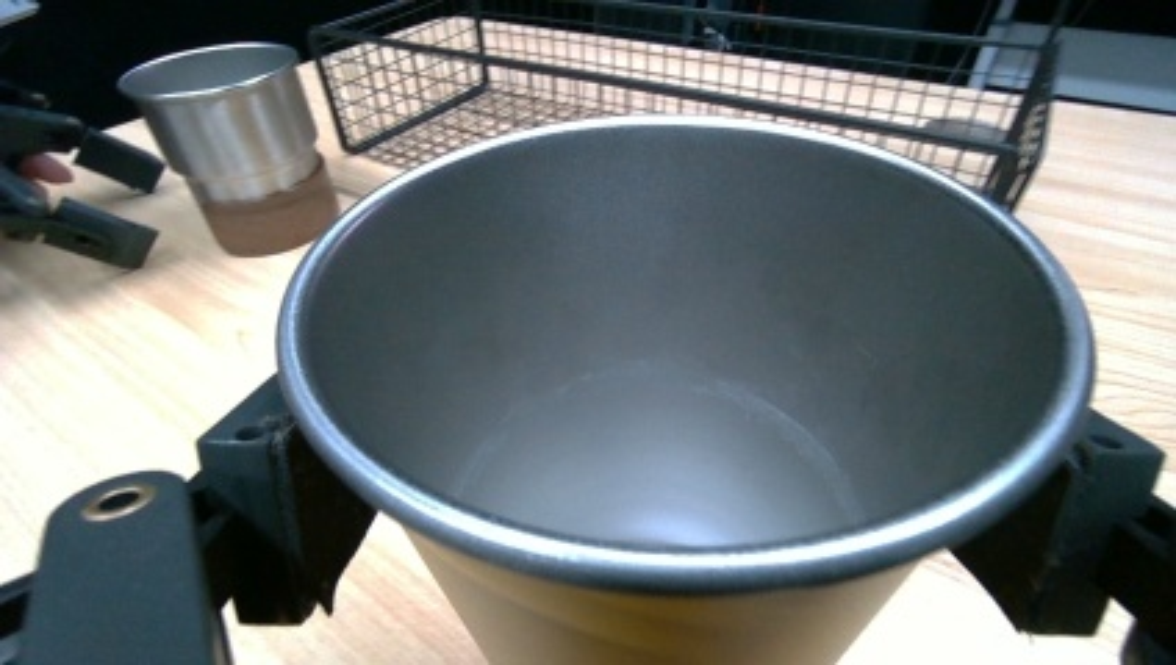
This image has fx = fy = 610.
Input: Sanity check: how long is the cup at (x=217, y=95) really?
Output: 4.3 inches
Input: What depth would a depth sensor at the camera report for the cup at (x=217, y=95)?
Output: 10.3 inches
